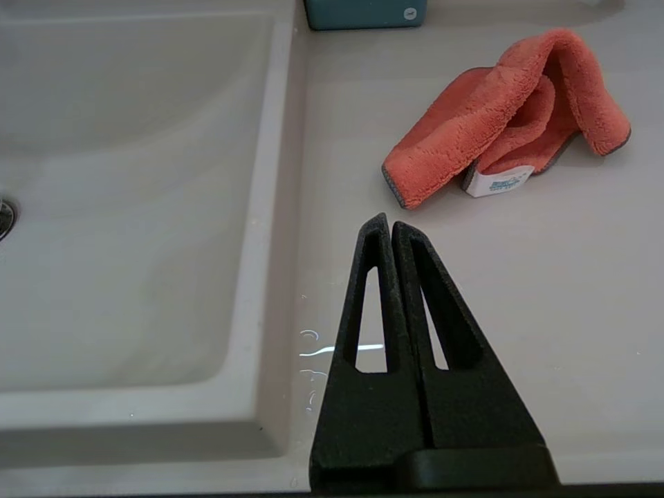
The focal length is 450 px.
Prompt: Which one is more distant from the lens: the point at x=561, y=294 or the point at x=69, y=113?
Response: The point at x=69, y=113

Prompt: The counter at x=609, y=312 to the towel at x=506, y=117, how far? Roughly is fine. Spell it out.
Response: Five inches

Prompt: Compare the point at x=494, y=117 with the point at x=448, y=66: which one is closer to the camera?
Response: The point at x=494, y=117

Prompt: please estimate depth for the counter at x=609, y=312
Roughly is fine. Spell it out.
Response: Ten inches

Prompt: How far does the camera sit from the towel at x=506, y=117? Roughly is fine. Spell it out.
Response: Eleven inches

